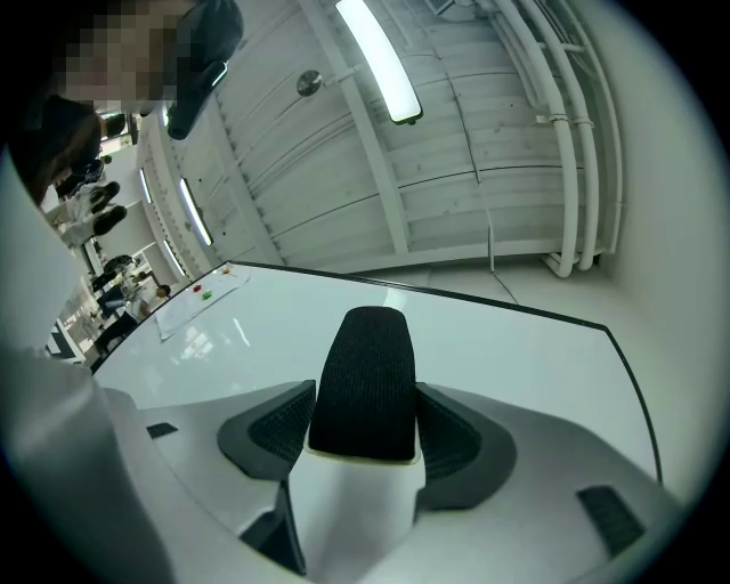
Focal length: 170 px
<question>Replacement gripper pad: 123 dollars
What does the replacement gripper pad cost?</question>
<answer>123 dollars</answer>
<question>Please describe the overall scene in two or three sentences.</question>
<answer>A fisheye view from a gripper shows a dark, fabric-like block between its two jaws, in front of a glossy white surface with a black edge. A white ceiling with beams, pipes and long lights is overhead. People and a cluttered work area can be seen at the left.</answer>
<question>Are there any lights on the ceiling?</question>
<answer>Yes, there are.</answer>
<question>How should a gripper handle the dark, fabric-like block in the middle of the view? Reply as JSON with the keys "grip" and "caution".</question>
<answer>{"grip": "hold it by both sides with gentle, even pressure", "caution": "avoid squeezing hard enough to deform the soft surface"}</answer>
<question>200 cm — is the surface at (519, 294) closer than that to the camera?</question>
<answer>Yes.</answer>
